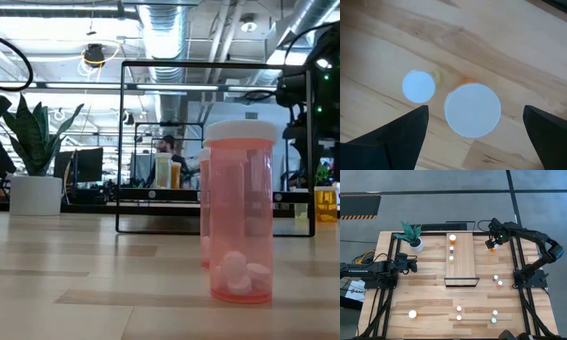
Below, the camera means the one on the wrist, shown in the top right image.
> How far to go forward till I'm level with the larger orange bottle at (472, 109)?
Ignoring sideways offset, the larger orange bottle at (472, 109) is ahead of the fingertips along the approach axis by 0.8 centimeters.
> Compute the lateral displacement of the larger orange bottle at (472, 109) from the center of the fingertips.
Taken left-right from the claw, the larger orange bottle at (472, 109) is located 0.3 centimeters to the left.
